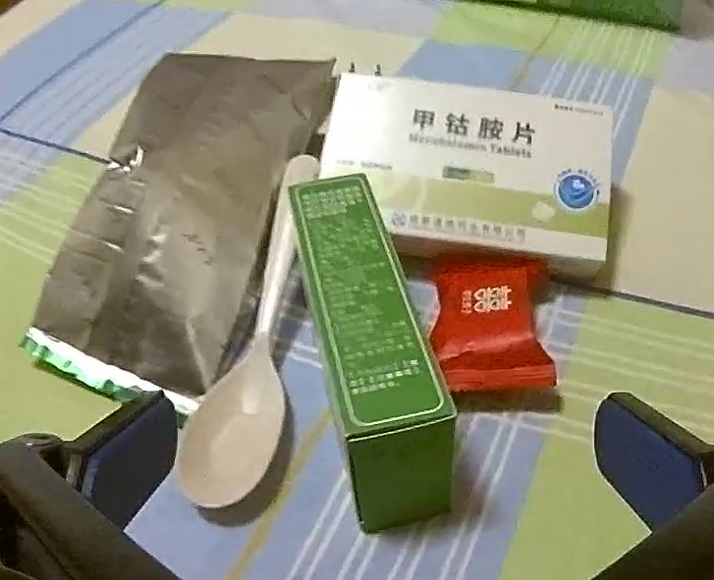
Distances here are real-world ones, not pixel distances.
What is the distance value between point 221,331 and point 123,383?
4.3cm

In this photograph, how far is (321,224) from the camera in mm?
249

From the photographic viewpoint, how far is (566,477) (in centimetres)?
23.5

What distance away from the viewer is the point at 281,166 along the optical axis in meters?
0.306

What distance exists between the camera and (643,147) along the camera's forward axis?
1.156 feet

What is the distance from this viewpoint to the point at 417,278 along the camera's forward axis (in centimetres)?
29.5

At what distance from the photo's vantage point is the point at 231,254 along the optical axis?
28.2 cm

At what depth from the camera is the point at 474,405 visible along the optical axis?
0.259m

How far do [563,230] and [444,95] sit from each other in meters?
0.076

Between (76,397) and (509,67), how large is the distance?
0.300 m

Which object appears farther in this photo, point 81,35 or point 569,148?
point 81,35

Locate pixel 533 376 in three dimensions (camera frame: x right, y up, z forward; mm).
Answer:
(60, -30, 246)

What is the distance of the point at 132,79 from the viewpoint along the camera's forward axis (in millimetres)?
433

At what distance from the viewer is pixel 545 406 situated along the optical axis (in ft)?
0.838

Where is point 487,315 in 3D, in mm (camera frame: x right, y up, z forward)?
(47, -9, 260)

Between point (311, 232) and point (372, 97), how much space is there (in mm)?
88

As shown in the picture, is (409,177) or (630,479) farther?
(409,177)

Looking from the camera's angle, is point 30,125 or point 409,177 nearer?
point 409,177

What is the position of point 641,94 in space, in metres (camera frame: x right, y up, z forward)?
(0.163, 0.109, 0.386)

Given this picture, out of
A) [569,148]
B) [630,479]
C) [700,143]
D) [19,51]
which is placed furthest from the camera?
[19,51]

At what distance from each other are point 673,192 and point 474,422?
162mm

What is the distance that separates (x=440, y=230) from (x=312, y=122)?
88 millimetres

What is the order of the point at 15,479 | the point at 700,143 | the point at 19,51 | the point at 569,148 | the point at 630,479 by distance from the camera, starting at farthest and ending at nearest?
the point at 19,51, the point at 700,143, the point at 569,148, the point at 630,479, the point at 15,479
